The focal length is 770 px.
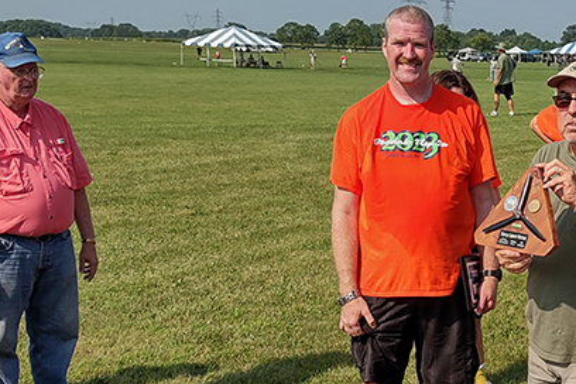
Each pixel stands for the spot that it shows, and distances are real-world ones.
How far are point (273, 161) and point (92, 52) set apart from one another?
2638 inches

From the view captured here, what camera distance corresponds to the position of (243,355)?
587 centimetres

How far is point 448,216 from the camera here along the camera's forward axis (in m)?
3.43

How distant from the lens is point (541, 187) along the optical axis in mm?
2682

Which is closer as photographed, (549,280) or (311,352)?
(549,280)

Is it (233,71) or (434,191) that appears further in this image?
(233,71)

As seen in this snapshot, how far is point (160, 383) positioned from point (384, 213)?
266 cm

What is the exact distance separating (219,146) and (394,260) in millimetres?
13243

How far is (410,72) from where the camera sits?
11.1 feet

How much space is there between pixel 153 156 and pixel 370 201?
1201cm

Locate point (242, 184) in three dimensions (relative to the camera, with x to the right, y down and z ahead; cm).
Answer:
(-74, -12, 1255)

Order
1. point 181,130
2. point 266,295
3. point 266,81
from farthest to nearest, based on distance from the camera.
point 266,81
point 181,130
point 266,295

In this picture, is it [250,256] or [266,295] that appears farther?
[250,256]

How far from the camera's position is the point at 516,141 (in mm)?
16888

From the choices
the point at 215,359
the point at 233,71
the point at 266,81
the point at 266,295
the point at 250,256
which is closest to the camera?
the point at 215,359

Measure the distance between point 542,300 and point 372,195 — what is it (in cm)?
88

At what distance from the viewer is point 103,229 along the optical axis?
31.9ft

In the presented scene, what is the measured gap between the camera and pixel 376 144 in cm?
343

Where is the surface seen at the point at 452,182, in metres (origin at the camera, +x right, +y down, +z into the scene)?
(0.73, -0.04, 3.40)

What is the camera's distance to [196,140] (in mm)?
17163

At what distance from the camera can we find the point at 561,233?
2992 mm

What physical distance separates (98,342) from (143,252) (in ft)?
8.72

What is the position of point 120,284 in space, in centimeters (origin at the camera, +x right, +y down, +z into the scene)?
(-164, 91, 764)
